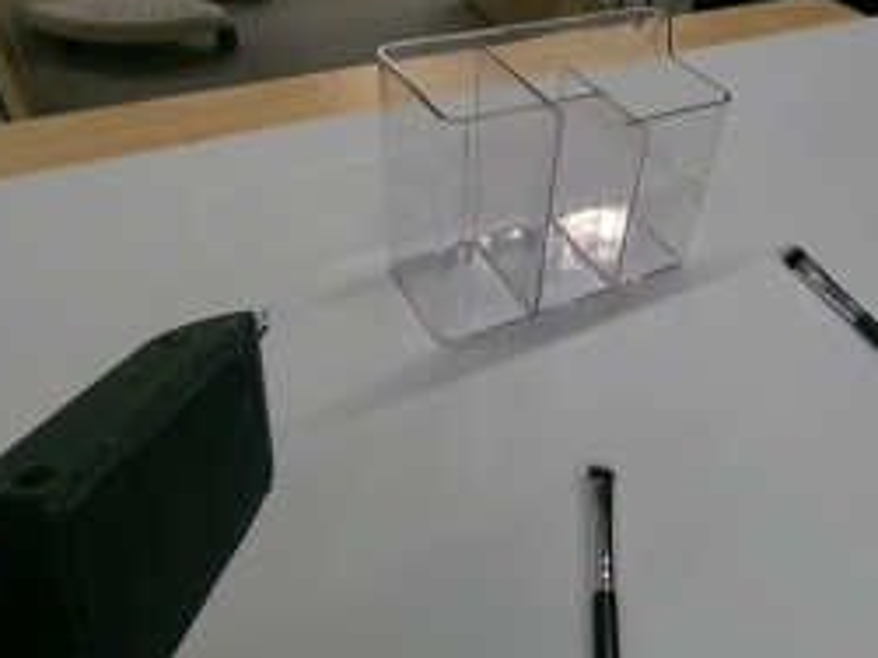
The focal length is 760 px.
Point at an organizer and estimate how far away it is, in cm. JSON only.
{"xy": [550, 117], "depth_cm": 25.7}
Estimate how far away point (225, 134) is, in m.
0.45
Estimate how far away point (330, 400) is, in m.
0.28
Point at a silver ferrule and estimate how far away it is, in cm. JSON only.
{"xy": [809, 271], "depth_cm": 36.1}
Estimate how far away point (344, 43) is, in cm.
190.4
